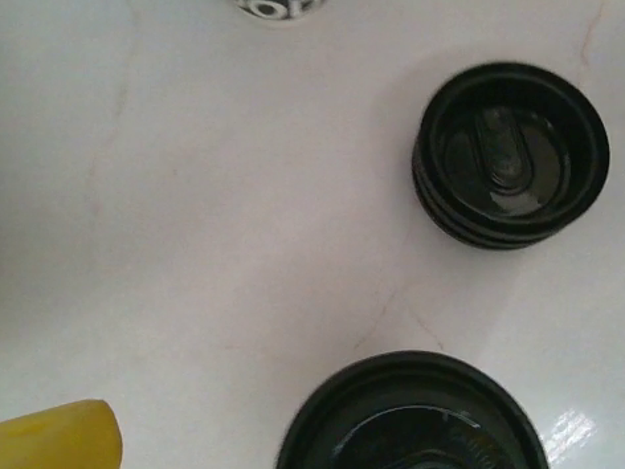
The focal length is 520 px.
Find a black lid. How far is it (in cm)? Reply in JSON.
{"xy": [411, 455], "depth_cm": 15.7}
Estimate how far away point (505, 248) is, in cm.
25.9
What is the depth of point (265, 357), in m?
0.259
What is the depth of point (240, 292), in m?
0.263
